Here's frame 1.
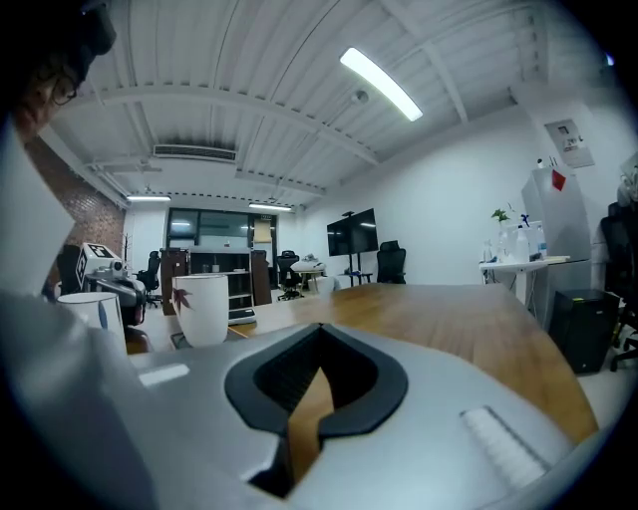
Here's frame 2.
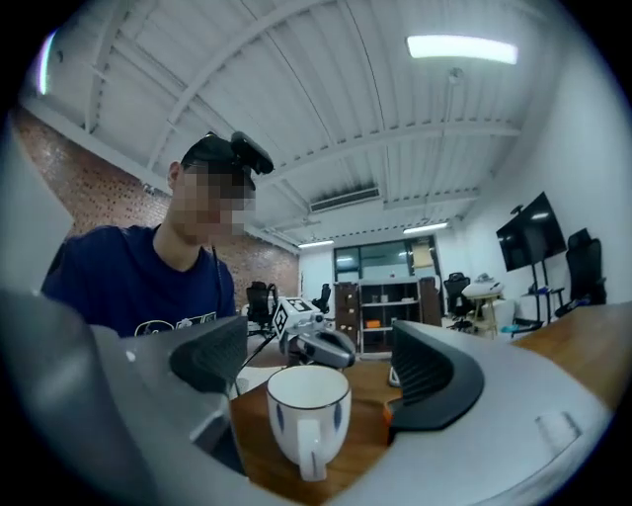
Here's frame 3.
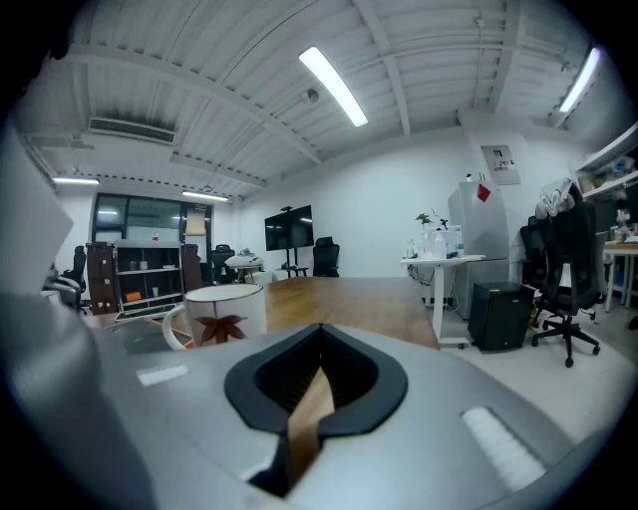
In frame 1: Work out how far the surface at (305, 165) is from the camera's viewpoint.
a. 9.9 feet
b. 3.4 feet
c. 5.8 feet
a

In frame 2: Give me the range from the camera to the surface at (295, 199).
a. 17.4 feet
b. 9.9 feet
b

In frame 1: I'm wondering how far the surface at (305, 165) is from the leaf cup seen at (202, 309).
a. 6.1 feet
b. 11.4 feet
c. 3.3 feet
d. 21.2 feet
b

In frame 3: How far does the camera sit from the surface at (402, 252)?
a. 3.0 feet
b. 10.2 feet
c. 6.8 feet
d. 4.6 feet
c

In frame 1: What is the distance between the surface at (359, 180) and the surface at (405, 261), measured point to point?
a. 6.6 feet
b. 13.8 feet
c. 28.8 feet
a

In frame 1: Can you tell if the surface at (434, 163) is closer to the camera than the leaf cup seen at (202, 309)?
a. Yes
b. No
b

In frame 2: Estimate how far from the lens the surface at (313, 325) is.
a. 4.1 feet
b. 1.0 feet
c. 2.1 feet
b

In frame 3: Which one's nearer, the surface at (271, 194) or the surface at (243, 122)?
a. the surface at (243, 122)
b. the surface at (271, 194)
a

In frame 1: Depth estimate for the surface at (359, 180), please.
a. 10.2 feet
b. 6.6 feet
a

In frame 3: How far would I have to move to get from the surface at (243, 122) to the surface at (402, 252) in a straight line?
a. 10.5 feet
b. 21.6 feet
a

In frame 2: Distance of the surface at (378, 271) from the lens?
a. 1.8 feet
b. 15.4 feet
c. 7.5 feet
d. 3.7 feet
b

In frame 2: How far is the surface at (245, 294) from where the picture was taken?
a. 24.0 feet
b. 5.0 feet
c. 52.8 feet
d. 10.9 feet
d

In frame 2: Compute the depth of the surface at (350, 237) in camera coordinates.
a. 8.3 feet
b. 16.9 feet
b

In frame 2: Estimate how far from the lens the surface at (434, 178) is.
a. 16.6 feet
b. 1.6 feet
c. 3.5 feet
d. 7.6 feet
d

